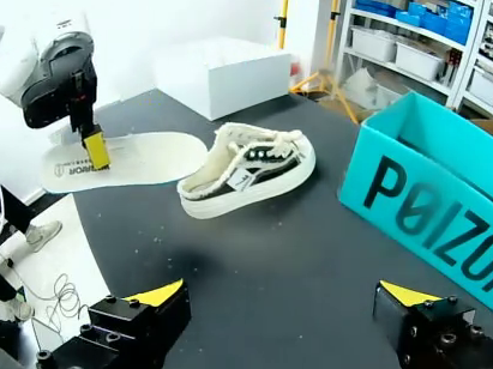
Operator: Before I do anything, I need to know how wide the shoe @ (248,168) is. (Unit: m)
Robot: 0.14 m
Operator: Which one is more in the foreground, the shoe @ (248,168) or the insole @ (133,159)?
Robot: the insole
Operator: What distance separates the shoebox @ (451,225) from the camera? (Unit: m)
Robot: 0.30 m
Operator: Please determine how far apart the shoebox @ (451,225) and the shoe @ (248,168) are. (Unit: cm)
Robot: 31 cm
